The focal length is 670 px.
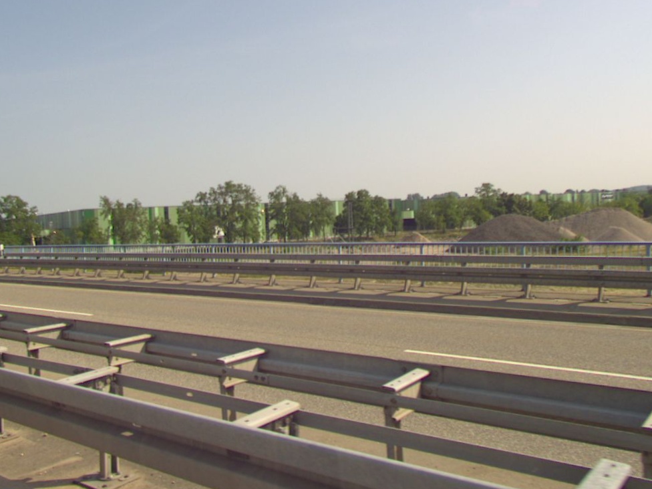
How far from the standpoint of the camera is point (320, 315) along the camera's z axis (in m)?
13.3

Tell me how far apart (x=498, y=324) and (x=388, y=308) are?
2992 mm

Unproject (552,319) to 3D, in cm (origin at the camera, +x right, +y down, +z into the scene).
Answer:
(397, 129, 1236)

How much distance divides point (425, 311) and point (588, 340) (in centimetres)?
406

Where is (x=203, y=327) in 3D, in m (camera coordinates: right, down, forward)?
(-2.24, 1.46, 11.99)

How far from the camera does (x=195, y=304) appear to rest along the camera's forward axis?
51.1ft

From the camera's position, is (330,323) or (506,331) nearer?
(506,331)

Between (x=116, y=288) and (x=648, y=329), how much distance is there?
1453cm

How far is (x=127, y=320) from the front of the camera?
12.8 metres

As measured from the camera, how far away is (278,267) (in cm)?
1702

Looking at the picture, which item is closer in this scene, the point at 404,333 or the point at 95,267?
the point at 404,333

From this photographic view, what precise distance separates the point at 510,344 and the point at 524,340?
16.3 inches

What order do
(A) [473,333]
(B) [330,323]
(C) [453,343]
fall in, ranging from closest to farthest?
(C) [453,343]
(A) [473,333]
(B) [330,323]

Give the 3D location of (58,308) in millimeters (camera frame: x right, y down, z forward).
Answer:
(-6253, 1470, 15045)

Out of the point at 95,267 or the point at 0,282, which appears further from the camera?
the point at 0,282

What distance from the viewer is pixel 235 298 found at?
1669cm

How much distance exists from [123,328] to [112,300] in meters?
5.40

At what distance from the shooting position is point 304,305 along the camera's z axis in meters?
14.9

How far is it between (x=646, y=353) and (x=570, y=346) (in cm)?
96

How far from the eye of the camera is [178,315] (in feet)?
44.7

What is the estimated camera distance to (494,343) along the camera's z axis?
394 inches

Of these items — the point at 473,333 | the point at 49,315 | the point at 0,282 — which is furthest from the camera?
the point at 0,282

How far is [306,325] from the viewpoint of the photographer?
39.3ft
